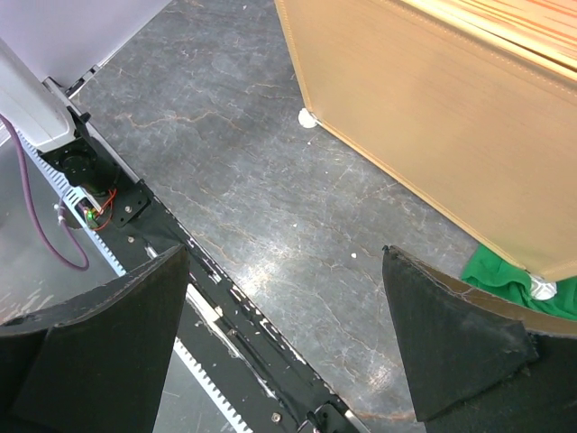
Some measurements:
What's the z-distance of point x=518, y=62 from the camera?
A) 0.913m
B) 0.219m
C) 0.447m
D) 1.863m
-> B
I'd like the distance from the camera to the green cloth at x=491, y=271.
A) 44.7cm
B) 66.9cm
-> A
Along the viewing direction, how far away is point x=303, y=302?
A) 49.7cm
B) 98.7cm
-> A
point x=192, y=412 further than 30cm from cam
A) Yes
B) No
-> A
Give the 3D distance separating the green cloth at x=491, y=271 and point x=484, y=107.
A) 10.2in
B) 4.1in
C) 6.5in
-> A
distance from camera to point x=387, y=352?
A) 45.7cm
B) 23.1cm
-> A
